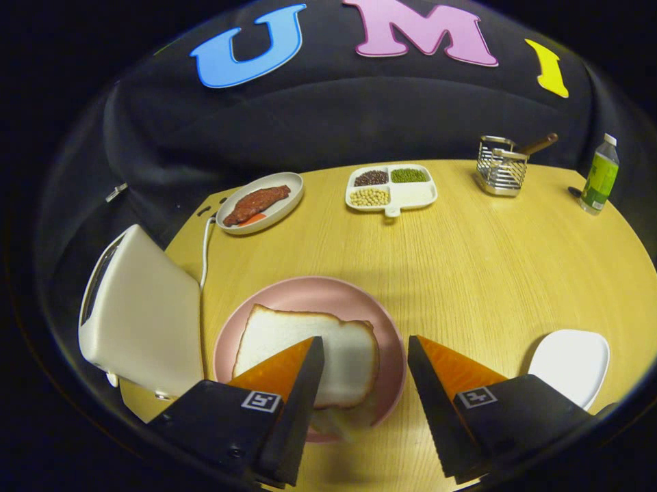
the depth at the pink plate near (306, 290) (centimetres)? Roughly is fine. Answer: Approximately 25 cm.
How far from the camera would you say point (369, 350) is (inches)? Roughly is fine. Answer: I'd estimate 7 in.
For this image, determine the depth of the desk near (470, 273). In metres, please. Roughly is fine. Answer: Looks like 0.23 m.
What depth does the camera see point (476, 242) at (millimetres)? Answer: 255 mm from the camera.
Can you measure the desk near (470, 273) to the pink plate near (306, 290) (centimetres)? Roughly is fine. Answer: It's about 20 cm.
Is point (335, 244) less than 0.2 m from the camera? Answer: No.
